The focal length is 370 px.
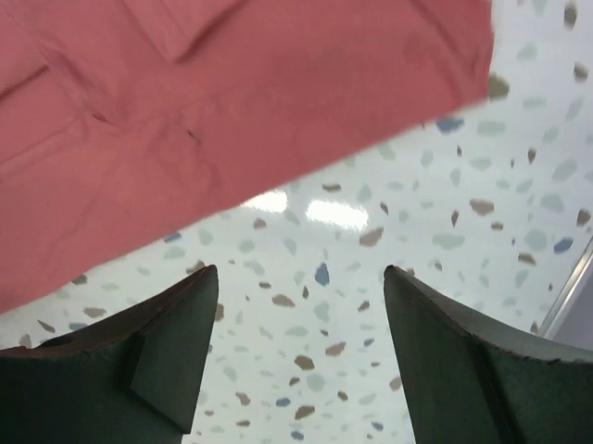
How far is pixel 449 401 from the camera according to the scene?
0.08 metres

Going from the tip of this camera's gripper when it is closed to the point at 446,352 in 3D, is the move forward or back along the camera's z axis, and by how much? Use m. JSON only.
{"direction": "back", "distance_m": 0.064}

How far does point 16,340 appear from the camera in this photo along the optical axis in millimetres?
350

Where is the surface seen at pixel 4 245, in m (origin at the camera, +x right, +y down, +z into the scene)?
(-0.257, 0.015, 0.309)

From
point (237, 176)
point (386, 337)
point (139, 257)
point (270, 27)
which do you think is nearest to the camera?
point (270, 27)

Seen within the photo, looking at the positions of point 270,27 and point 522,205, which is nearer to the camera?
point 270,27

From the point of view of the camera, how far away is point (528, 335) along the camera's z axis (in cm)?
8.2

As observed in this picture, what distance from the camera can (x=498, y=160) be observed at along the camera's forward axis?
0.27m

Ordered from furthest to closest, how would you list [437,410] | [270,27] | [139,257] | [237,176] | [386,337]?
[386,337], [139,257], [237,176], [270,27], [437,410]

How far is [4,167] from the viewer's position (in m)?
0.28

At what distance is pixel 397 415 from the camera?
0.38 m

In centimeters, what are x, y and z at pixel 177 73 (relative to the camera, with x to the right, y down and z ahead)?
(-8.7, -10.6, 24.8)

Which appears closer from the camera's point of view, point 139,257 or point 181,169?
point 181,169

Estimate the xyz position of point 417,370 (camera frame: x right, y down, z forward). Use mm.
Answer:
(34, 42, 107)

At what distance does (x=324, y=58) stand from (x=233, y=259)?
0.567 ft

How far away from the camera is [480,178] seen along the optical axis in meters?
0.28

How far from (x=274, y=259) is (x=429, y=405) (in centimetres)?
22.3

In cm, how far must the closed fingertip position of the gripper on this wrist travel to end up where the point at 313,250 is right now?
15.7

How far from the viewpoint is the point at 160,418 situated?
89 mm

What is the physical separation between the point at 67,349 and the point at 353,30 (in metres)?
0.24

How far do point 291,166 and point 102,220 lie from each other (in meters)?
0.16

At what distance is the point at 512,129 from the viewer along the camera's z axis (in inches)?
10.42

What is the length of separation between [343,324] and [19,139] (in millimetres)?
302

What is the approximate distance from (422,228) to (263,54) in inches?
7.01

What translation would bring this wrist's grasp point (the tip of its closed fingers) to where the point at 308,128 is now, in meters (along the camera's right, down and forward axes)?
(0.004, -0.089, 0.111)

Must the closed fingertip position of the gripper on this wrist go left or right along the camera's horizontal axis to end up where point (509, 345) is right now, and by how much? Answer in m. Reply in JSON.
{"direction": "right", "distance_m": 0.042}

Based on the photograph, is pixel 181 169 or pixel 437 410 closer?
pixel 437 410
